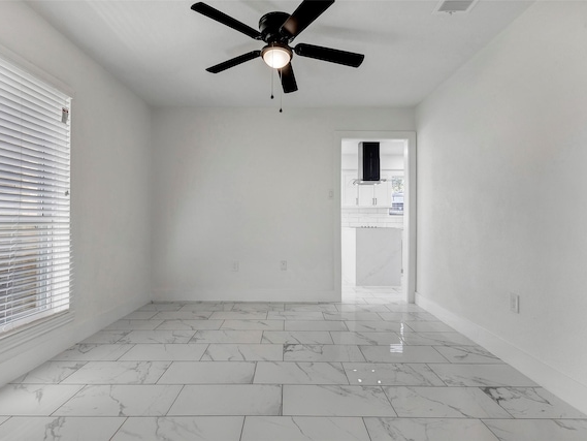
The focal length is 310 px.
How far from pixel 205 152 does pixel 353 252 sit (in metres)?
2.80

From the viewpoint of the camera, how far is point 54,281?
2294mm

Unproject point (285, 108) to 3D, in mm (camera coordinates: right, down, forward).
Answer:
(-113, -1442, 3994)

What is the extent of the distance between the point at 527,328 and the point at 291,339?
1704 millimetres

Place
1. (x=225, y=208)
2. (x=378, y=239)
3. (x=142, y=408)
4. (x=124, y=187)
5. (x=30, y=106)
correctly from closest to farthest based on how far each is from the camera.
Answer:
1. (x=142, y=408)
2. (x=30, y=106)
3. (x=124, y=187)
4. (x=225, y=208)
5. (x=378, y=239)

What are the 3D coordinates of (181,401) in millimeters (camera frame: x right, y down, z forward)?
(-628, 1005, 1698)

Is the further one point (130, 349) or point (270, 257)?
point (270, 257)

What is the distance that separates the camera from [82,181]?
2549 mm

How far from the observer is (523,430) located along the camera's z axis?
1.54 meters

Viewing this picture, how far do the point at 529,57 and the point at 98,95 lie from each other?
3445mm

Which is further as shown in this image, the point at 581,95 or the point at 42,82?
the point at 42,82

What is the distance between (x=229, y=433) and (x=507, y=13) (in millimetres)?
3087

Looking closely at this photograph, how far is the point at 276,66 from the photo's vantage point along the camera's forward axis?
2.15m

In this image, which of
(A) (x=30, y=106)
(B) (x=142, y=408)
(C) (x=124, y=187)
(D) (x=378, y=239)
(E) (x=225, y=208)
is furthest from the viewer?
(D) (x=378, y=239)

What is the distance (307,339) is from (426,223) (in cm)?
201

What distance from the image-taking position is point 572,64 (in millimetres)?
1816

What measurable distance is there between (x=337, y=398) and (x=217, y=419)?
0.67m

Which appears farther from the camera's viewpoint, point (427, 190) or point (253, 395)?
point (427, 190)

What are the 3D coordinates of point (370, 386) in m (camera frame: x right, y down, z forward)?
(0.47, 1.01, 1.90)

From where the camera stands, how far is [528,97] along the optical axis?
2141mm

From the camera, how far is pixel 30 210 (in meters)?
2.04

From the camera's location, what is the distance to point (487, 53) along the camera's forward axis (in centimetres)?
255

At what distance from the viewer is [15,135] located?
1929mm
